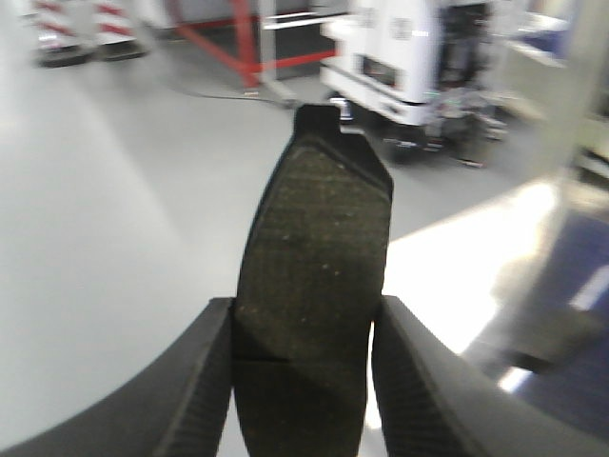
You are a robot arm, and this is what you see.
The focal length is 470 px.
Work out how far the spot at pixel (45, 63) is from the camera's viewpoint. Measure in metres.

about 3.319 metres

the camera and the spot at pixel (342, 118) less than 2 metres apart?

nope

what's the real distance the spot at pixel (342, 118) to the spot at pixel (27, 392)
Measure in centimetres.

about 196.3 centimetres

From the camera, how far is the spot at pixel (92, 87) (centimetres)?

about 306.9 centimetres

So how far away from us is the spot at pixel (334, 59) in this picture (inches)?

about 95.4 inches

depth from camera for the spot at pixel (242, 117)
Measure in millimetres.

about 2717 millimetres

